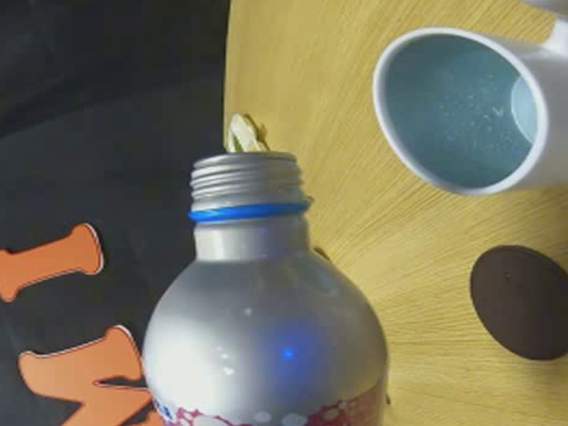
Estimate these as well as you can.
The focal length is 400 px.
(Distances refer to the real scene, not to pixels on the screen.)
[request] Can you estimate how far the spot at column 173, row 206 is from the spot at column 235, row 399? Roughly is fine.
[reply] Around 847 millimetres.
[request] camera distance: the spot at column 432, row 190 less than the spot at column 360, row 244? Reply YES or NO.
[reply] YES.
[request] how far is it the spot at column 432, row 190 to the spot at column 398, row 208
Roughly is fine.
[reply] That's roughly 70 millimetres.
[request] What's the distance to the spot at column 103, row 108 from the camera position? Roughly is fine.
[reply] About 1073 millimetres from the camera.
[request] does the camera sit more than 500 millimetres from the spot at column 173, row 206
Reply YES or NO.
[reply] YES.
[request] If I'm looking through this camera, how far away is the spot at column 398, row 208? Roughly is fine.
[reply] It's 402 millimetres away.
